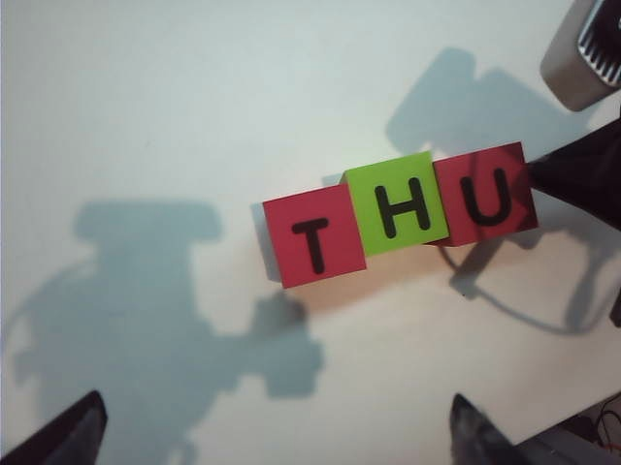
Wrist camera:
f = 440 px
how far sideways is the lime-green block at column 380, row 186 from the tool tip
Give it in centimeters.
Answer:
4.3 centimetres to the right, approximately.
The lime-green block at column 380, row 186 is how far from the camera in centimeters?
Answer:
Maybe 25.1 centimetres.
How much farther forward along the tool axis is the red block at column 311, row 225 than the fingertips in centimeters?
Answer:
It's 15.0 centimetres.
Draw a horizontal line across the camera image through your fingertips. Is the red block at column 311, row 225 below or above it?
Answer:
In the camera image, the red block at column 311, row 225 is above the fingertips.
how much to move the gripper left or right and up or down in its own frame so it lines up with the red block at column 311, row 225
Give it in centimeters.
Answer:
Shift 0.4 centimetres to the right and 3.4 centimetres down.
